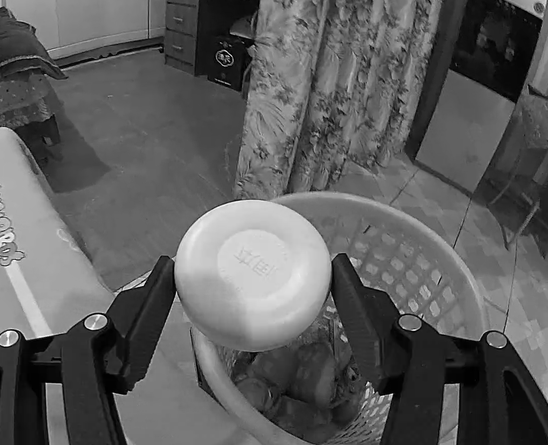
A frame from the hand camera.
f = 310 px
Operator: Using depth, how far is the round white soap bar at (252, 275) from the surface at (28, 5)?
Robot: roughly 250.0cm
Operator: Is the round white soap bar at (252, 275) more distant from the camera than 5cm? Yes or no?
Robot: yes
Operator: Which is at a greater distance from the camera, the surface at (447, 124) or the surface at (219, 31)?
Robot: the surface at (219, 31)
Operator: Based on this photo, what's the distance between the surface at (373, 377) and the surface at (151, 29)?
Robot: roughly 287.8cm
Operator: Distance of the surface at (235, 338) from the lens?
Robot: roughly 10.3cm
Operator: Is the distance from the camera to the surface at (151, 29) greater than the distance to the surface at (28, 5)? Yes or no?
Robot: yes
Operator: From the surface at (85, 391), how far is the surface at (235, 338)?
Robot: roughly 5.8cm
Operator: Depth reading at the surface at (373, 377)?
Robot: roughly 7.1cm
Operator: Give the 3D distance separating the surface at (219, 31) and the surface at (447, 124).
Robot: roughly 146.8cm
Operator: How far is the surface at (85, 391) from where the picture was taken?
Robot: roughly 5.1cm
